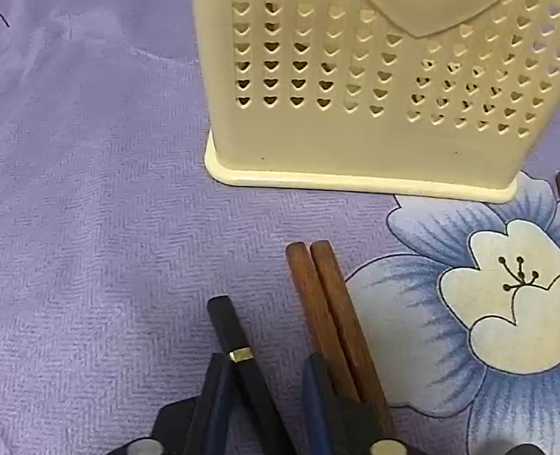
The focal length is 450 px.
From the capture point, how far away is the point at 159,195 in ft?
0.547

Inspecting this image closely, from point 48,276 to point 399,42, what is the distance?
5.44 inches

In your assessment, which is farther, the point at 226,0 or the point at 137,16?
the point at 137,16

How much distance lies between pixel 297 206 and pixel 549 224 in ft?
0.354

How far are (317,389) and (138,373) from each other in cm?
5.9

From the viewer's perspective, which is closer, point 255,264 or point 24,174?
point 255,264

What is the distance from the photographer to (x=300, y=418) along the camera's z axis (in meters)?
0.119

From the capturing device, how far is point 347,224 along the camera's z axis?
0.534 feet

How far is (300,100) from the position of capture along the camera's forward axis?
146 mm

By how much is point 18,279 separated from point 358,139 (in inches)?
5.20

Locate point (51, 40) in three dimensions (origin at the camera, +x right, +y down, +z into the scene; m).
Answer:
(-0.142, -0.119, 0.239)

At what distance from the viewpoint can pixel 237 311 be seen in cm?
14.0

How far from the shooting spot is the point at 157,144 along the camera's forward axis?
0.184m

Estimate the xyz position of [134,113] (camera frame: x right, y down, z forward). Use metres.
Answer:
(-0.067, -0.053, 0.196)

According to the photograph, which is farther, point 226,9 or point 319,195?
point 319,195

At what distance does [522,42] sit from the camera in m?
0.116

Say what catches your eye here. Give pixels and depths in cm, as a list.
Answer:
- cream utensil holder (410, 0): 10.9 cm
- black chopstick (242, 358): 12.6 cm

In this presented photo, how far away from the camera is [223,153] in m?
0.166
